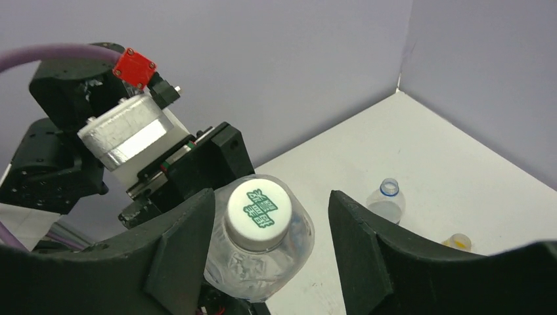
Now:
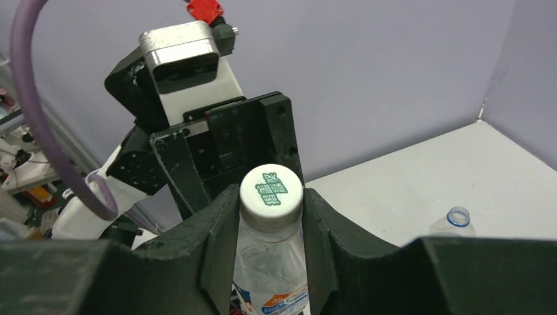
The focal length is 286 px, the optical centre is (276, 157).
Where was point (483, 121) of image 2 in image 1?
[401, 91]
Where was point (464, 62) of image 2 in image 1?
[380, 39]
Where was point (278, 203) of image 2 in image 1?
moved
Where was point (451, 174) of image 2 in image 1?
[380, 144]
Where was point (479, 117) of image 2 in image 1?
[397, 88]
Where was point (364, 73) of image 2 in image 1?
[291, 58]
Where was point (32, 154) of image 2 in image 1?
out of view
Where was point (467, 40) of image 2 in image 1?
[380, 18]
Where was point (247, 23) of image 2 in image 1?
[161, 15]
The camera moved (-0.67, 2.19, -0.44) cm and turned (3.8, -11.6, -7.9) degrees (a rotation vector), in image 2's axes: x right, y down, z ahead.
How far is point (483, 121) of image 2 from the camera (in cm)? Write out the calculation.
Match in image 1: (401, 91)
Lens distortion: small
Corrected for the turn = (401, 91) rotated by (-3.8, 11.6, 7.9) degrees = (483, 128)
Disparity in y = 128 - 121 = 7 px, too small to triangulate
Estimated depth ~ 86.2 cm
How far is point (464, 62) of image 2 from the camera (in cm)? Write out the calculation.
Match in image 1: (380, 39)
Lens distortion: small
Corrected for the turn = (380, 39) rotated by (-3.8, 11.6, 7.9) degrees = (464, 70)
Disparity in y = 70 - 62 = 8 px, too small to triangulate
Estimated depth ~ 72.3 cm
